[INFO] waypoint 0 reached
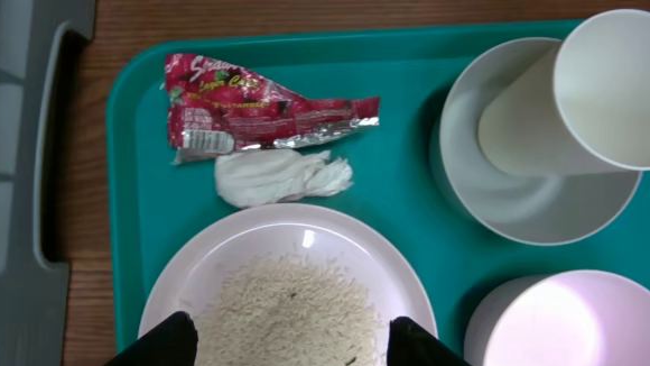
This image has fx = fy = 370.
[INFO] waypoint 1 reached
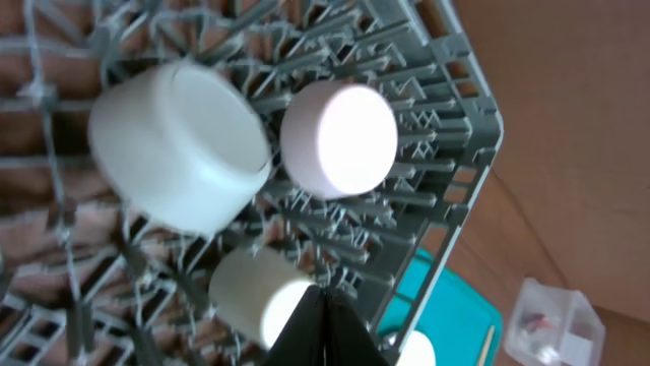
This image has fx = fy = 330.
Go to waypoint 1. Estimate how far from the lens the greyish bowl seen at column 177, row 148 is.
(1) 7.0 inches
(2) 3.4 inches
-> 1
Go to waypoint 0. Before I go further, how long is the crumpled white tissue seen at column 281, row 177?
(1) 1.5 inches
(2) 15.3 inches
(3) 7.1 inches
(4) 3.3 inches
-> 4
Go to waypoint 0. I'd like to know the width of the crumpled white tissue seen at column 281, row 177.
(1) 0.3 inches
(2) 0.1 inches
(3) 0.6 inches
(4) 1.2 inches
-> 4
